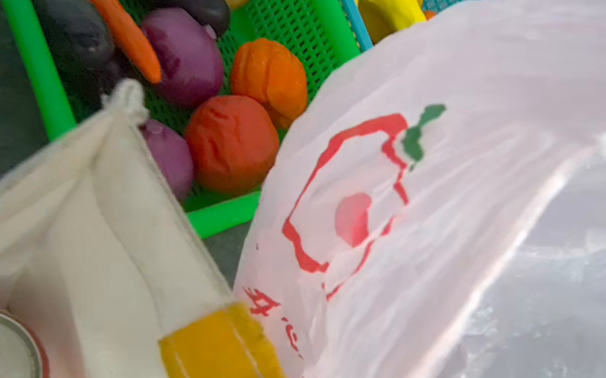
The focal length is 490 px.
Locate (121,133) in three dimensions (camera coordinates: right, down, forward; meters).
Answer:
(-0.054, -0.015, 0.150)

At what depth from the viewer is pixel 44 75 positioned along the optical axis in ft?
0.923

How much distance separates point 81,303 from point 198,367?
6.0 centimetres

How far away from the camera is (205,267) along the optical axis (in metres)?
0.154

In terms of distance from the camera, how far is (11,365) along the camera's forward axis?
212 millimetres

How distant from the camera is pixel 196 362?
0.524 ft

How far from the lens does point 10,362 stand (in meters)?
0.212

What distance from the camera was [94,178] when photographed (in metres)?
0.163

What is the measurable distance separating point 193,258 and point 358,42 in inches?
12.98

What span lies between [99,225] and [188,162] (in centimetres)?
19.4

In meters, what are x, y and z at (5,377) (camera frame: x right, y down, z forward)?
(-0.125, 0.075, 0.209)

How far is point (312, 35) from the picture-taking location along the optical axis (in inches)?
17.82

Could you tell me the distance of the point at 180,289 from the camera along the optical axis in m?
0.159

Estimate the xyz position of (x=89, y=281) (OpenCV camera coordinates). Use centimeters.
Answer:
(-7.9, 3.3, 18.5)

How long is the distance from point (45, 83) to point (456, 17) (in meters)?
0.240

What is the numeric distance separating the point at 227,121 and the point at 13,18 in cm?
14.2

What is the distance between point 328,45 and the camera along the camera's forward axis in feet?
1.456

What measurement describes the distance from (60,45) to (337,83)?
0.244 metres
